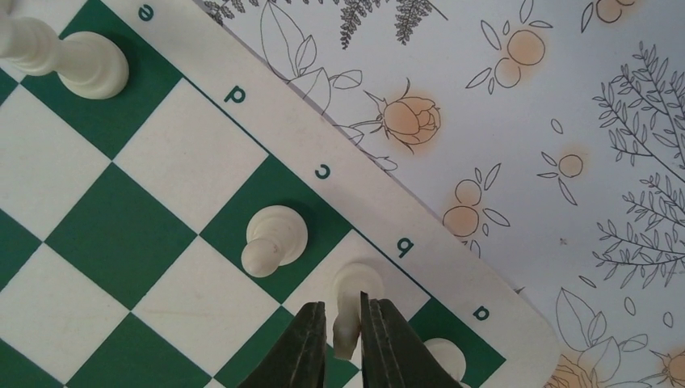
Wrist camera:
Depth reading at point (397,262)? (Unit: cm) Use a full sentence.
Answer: The distance between the lens and point (397,262) is 12.0 centimeters.
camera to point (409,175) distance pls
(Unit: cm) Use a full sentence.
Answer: The range from the camera to point (409,175) is 11.8 centimeters.
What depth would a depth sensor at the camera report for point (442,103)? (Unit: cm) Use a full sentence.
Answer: As far as I can tell, point (442,103) is 11.5 centimeters from the camera.
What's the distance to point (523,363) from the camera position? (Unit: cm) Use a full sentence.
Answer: The depth at point (523,363) is 12.5 centimeters.
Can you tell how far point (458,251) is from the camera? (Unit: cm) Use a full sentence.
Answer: From the viewpoint of this photo, point (458,251) is 12.0 centimeters away.
